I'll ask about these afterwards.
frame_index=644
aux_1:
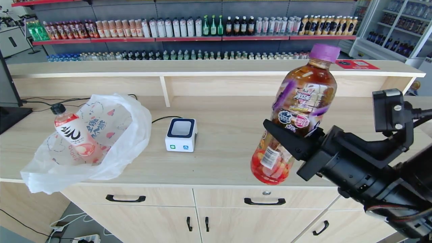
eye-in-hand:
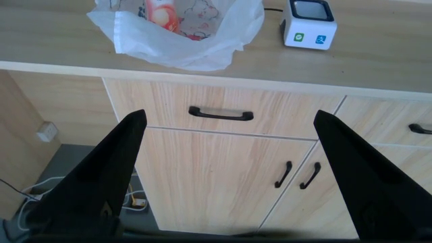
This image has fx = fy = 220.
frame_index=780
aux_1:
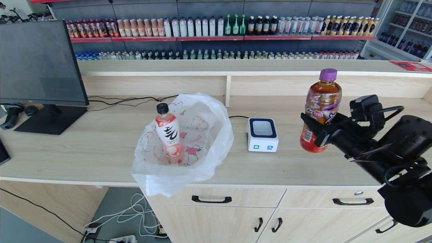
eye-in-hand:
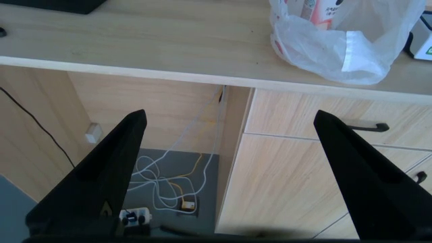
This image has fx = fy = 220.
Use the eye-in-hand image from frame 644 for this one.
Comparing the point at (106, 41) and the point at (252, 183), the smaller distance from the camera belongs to the point at (106, 41).
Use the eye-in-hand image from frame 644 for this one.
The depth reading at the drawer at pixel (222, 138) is 20.3 inches.
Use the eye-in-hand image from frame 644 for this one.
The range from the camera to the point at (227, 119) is 17.5 inches.
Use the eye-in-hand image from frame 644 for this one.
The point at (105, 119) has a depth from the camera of 46.0 inches.
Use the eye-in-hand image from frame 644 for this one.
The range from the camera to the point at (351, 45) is 19.9 inches.
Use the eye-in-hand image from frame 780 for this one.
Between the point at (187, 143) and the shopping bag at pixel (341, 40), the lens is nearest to the shopping bag at pixel (341, 40).
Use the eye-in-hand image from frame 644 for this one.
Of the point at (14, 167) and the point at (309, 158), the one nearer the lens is the point at (309, 158).
